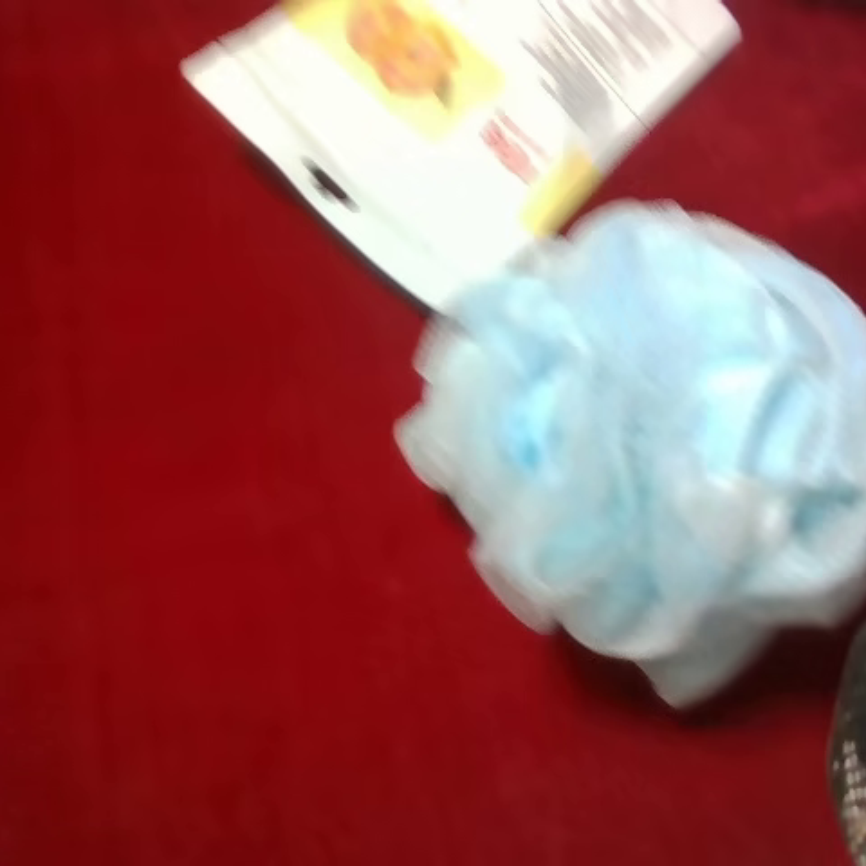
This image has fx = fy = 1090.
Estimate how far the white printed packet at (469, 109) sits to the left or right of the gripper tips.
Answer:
37 mm to the right
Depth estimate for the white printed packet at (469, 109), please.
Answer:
428 mm
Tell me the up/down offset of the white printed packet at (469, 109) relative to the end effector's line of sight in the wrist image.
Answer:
27 mm up
